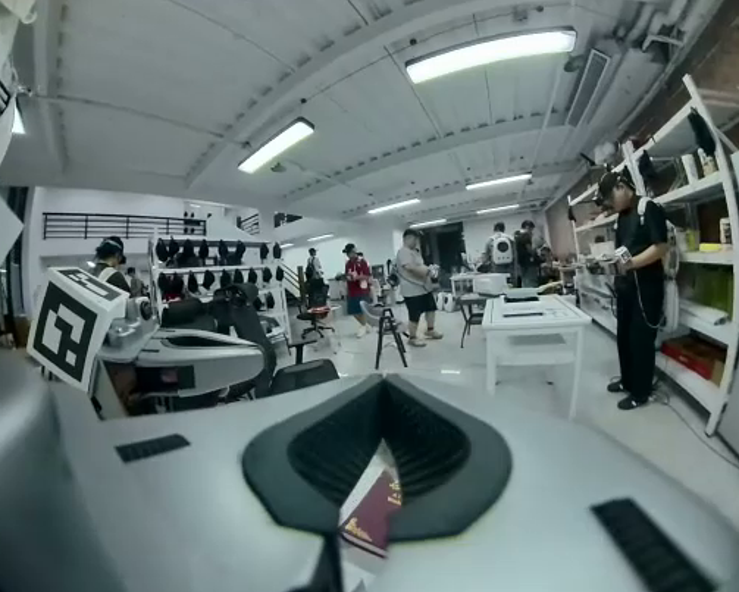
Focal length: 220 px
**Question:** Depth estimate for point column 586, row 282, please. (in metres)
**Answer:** Depth: 2.38 m.

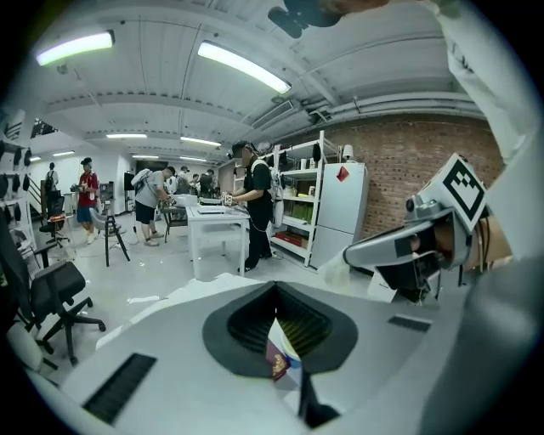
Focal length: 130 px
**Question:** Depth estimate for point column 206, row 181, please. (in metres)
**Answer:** Depth: 3.43 m.

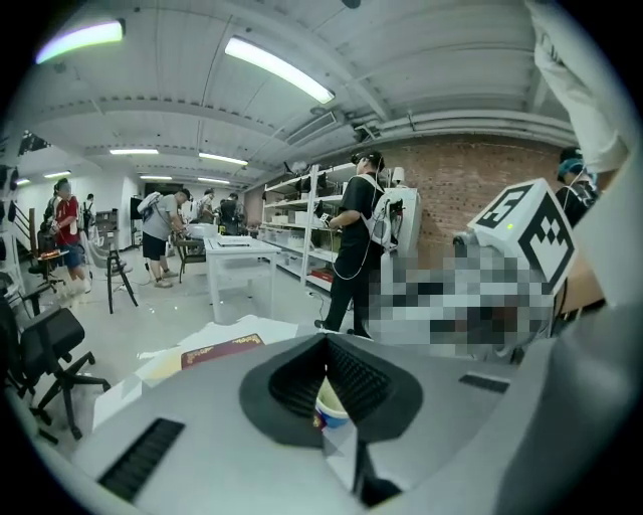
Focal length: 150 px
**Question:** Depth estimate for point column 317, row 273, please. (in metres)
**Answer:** Depth: 2.51 m.

